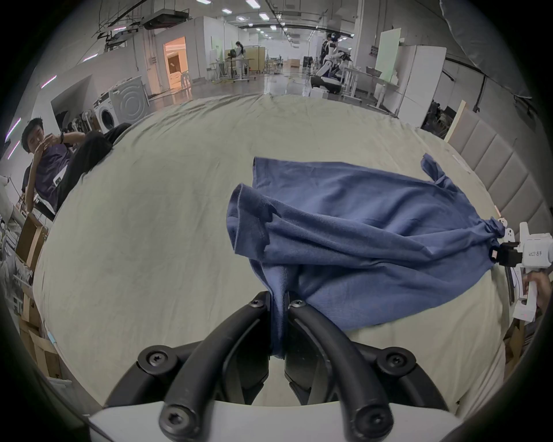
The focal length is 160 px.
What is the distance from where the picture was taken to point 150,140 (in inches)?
15.30

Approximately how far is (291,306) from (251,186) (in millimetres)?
207

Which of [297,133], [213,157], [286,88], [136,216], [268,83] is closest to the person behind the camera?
[136,216]

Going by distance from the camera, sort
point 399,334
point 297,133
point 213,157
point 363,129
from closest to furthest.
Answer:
point 399,334
point 213,157
point 297,133
point 363,129

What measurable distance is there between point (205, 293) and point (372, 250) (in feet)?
0.61

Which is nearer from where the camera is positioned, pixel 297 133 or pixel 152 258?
pixel 152 258

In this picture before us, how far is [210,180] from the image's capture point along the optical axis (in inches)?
10.46

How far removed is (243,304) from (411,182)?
0.37m

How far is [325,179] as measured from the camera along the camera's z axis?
0.830 feet

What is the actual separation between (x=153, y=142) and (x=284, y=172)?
44.7 centimetres

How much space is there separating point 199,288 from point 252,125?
421 mm

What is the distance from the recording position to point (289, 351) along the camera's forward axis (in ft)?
0.26

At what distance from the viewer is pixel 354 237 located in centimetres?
15.4

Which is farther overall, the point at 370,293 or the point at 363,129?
the point at 363,129

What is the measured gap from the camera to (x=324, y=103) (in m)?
0.60

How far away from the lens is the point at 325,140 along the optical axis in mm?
364

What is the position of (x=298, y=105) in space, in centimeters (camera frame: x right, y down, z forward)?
(8.8, -46.8, 54.9)

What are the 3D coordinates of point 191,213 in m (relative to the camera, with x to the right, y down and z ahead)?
(-0.127, -0.013, 0.224)

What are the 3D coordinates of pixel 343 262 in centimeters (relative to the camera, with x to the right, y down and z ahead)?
(6.5, 4.0, 15.0)

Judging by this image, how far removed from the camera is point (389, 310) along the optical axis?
137 millimetres

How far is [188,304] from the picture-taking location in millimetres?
153

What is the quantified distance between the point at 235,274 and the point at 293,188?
14.5 cm

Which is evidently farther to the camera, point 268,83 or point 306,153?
point 268,83
